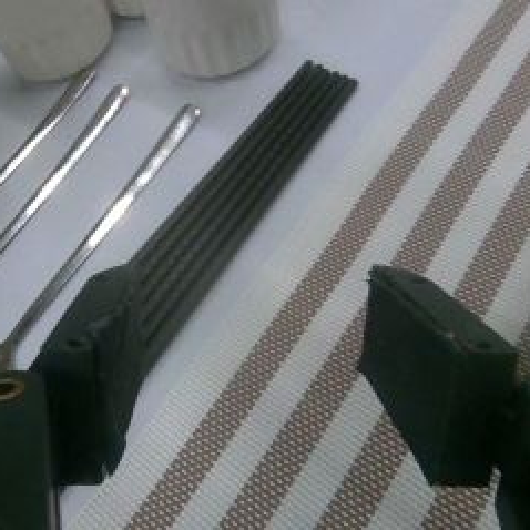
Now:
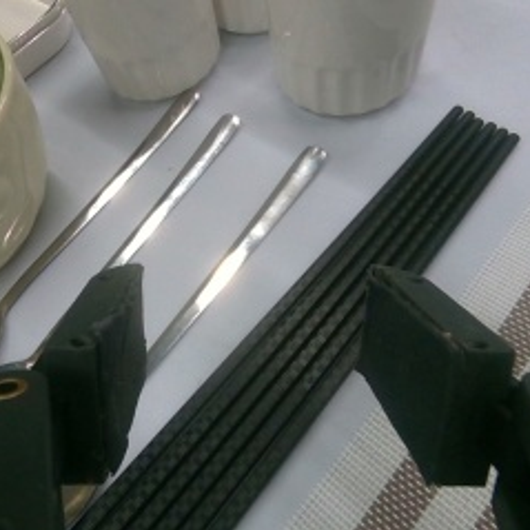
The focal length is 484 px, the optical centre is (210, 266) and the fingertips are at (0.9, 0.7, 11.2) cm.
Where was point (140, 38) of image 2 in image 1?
[30, 21]
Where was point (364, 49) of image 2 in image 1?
[218, 14]
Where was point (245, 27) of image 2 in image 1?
[132, 11]
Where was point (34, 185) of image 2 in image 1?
out of view
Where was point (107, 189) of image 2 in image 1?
[15, 159]
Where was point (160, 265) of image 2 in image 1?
[58, 216]
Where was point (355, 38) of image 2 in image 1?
[205, 4]
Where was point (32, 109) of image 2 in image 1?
out of view
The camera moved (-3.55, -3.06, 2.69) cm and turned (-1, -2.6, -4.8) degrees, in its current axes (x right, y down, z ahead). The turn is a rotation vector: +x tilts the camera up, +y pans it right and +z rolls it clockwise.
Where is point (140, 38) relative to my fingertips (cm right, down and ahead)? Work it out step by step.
Match in image 1: (30, 21)
Lens distortion: small
Without the rotation = (30, 21) rotated by (1, 2.6, 4.8) degrees = (74, 1)
Shift in x = 74 - 140 = -66 px
Pixels from centre = 74 - 210 = -136 px
Depth = (focal length * move right - pixels from centre * move ahead) / shift = (484 * (-3.55) - (-136) * 2.69) / (-66) = (-1718.2 - (-365.84)) / (-66) = -1352.36 / (-66) = 20.5 cm
Right of the camera = (x - centre x) * depth / focal length = (140 - 210) * 20.5 / 484 = -3.0 cm
Down from the camera = (y - centre y) * depth / focal length = (38 - 266) * 20.5 / 484 = -9.7 cm
From the fingertips = (right, down, depth) - fingertips = (-3.0, -9.7, 20.5) - (0.9, 0.7, 11.2) = (-3.9, -10.4, 9.3) cm
If I closed now, would that point be between the fingertips? no
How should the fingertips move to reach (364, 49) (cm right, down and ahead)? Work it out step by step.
Match in image 1: (218, 14)
Lens distortion: small
Without the rotation = (218, 14) rotated by (1, 2.6, 4.8) degrees = (262, 5)
Shift in x = 262 - 364 = -102 px
Pixels from centre = 262 - 210 = 52 px
Depth = (focal length * move right - pixels from centre * move ahead) / shift = (484 * (-3.55) - 52 * 2.69) / (-102) = (-1718.2 - 139.88) / (-102) = -1858.08 / (-102) = 18.2 cm
Right of the camera = (x - centre x) * depth / focal length = (364 - 210) * 18.2 / 484 = 5.8 cm
Down from the camera = (y - centre y) * depth / focal length = (49 - 266) * 18.2 / 484 = -8.2 cm
From the fingertips = (right, down, depth) - fingertips = (5.8, -8.2, 18.2) - (0.9, 0.7, 11.2) = (4.9, -8.9, 7.0) cm
If I closed now, would that point be between the fingertips? no
